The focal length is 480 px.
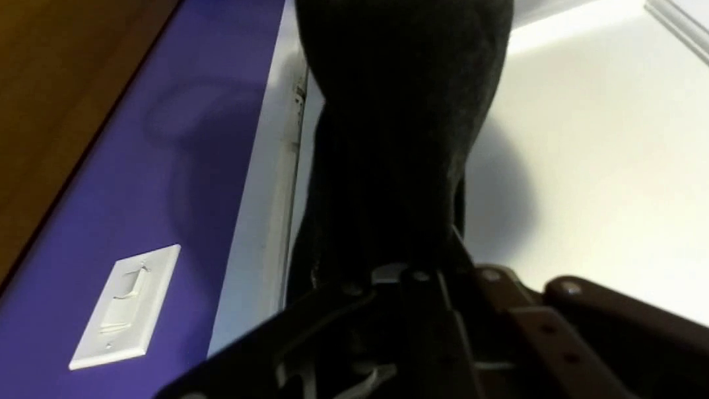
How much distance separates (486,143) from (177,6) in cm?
101.9

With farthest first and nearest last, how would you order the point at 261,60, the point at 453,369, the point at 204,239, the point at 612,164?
the point at 261,60
the point at 204,239
the point at 612,164
the point at 453,369

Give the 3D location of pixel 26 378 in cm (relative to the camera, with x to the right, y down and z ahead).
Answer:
(-32.0, 17.5, 46.2)

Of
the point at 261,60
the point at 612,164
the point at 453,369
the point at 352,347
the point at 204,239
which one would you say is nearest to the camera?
the point at 453,369

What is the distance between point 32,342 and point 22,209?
21.6 cm

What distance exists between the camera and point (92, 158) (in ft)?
2.485

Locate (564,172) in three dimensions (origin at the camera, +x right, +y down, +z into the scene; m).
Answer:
(0.179, -0.023, 0.420)

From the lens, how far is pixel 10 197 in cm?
61.7

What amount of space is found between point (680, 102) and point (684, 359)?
1.332 ft

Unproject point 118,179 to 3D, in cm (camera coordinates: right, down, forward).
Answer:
(-33.6, -2.9, 68.0)

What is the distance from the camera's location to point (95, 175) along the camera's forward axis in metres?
0.714

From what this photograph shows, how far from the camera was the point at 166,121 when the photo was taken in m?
0.757

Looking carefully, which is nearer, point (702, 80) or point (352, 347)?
point (352, 347)

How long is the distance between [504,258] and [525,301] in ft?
0.912

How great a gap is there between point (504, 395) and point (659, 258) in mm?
313

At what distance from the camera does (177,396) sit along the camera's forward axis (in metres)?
0.085

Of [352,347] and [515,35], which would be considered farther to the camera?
[515,35]

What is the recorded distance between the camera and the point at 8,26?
0.672 m

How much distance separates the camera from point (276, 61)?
0.671m

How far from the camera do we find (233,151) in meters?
0.625

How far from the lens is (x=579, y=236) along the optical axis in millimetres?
374

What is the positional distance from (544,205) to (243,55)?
0.606 meters

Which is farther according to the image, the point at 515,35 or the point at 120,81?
the point at 120,81
